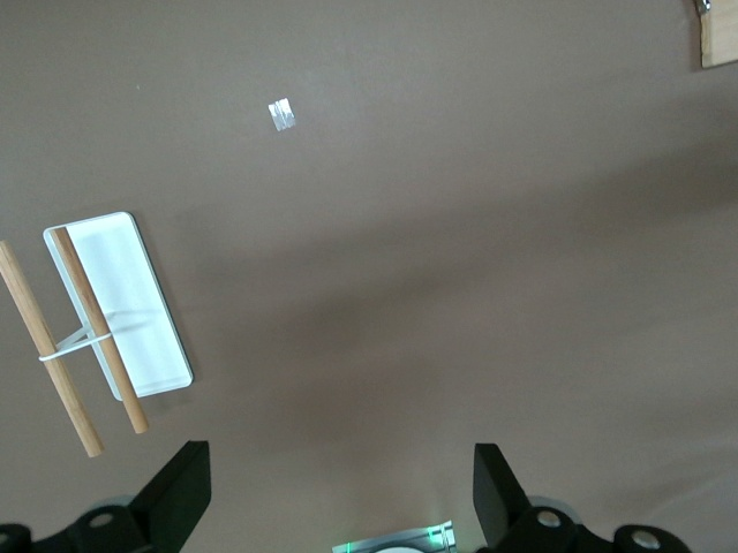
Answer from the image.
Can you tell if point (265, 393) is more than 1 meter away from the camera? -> nope
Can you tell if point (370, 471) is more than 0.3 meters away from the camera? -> yep
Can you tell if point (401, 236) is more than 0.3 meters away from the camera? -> yep
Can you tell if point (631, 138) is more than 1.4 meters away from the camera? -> nope
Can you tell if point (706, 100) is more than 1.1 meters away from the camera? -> nope
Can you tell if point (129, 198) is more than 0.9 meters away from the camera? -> nope
